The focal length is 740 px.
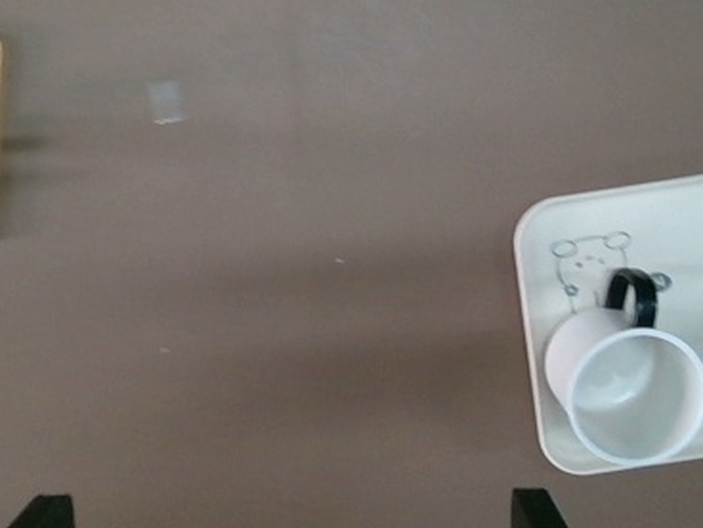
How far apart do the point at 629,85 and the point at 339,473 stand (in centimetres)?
37.3

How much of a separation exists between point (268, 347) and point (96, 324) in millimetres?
135

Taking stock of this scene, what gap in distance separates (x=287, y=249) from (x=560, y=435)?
25.8 cm

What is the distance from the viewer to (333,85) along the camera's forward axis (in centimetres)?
54.6

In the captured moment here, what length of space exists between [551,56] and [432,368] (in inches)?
9.93

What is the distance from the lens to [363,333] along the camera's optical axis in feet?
1.893

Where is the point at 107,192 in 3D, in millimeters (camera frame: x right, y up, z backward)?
(-185, 55, -559)

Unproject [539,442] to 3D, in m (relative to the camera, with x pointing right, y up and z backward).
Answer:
(0.148, -0.140, -0.590)

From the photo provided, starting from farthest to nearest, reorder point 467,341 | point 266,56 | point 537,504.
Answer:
point 467,341, point 266,56, point 537,504

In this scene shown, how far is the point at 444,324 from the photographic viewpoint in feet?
1.890

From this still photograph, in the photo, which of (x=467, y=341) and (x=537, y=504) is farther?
(x=467, y=341)

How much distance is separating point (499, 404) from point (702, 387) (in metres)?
0.147

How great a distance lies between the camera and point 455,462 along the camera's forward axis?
0.594 m

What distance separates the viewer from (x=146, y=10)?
21.13 inches

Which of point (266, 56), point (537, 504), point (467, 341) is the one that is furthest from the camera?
point (467, 341)

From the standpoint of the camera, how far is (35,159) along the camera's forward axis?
55.5cm

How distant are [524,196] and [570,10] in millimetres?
140

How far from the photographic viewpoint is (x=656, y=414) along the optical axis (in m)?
0.581

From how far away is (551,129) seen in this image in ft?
1.809

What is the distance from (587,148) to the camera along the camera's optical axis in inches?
21.79

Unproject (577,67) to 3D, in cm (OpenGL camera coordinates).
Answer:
(16.8, 14.5, -54.4)
